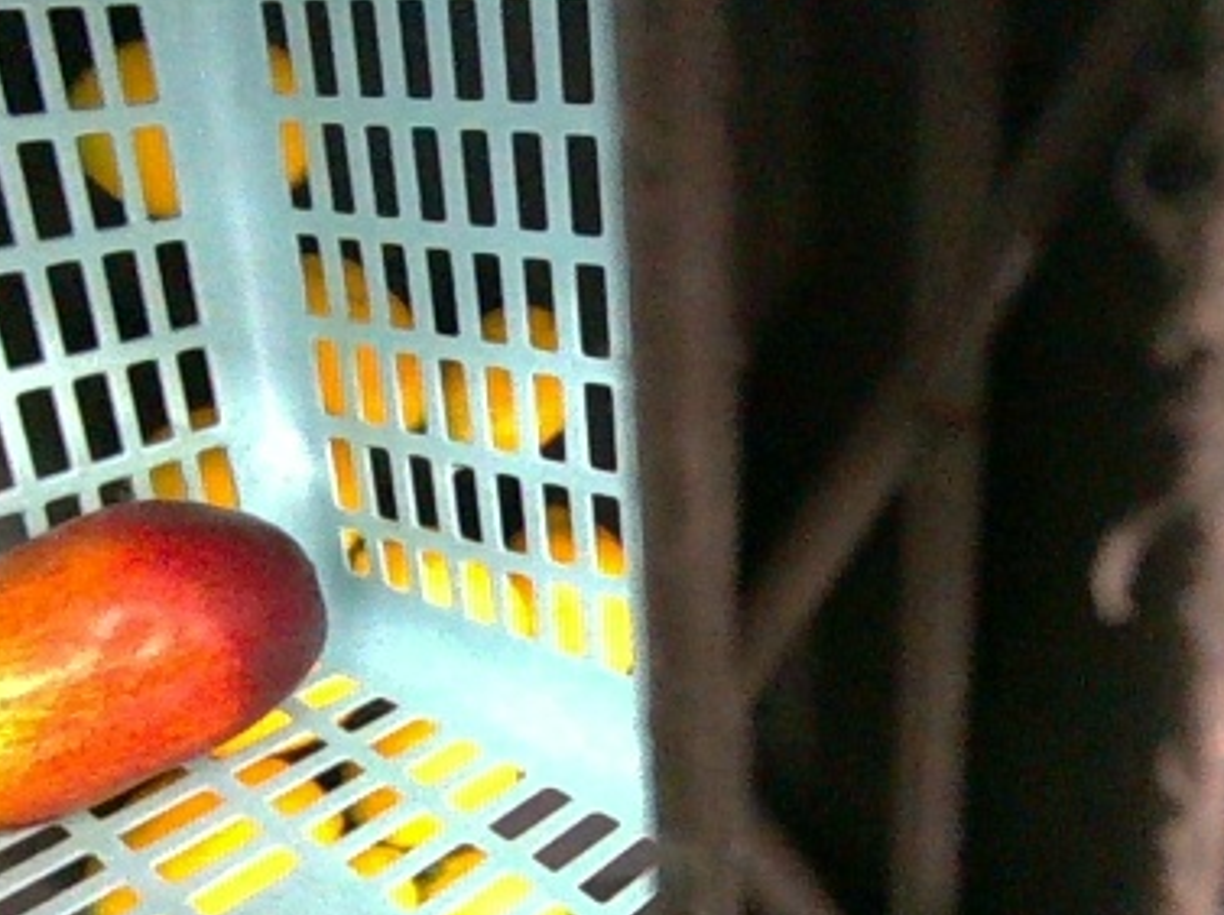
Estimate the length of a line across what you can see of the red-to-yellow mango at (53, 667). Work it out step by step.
Actual size ≈ 5.4 cm
Endpoints: (4, 555), (108, 792)
Size in pixels = √((108 - 4)² + (792 - 555)²) = 259 px
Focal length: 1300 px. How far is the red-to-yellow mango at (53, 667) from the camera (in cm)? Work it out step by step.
Distance = focal length × actual size / size in pixels = 1300 × 5.4 / 259 = 27.1 cm
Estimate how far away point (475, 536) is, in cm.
37.5
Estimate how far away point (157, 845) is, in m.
0.282
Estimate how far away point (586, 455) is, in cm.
29.2
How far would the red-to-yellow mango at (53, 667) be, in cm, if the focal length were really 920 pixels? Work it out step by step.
Distance = focal length × actual size / size in pixels = 920 × 5.4 / 259 = 19.2 cm
